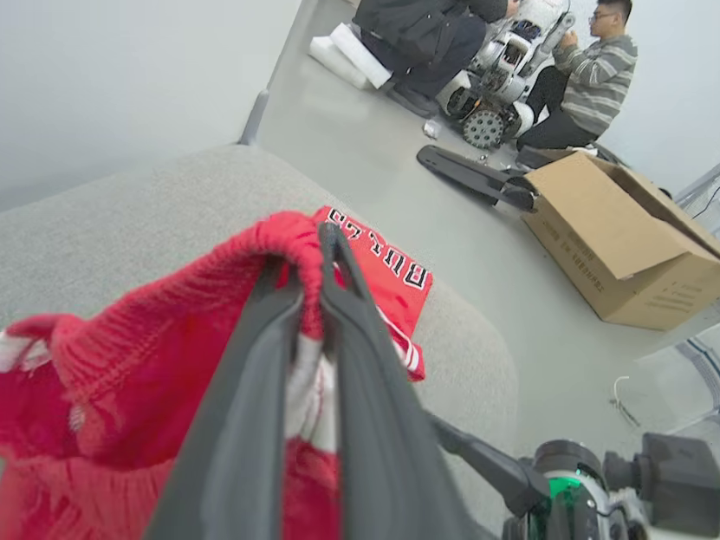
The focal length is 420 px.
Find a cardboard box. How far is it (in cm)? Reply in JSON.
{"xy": [648, 268], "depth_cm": 154.6}
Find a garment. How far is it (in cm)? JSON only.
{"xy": [598, 66], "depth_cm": 262.9}
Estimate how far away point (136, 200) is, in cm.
44.8
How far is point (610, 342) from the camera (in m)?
1.71
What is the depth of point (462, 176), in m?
2.14
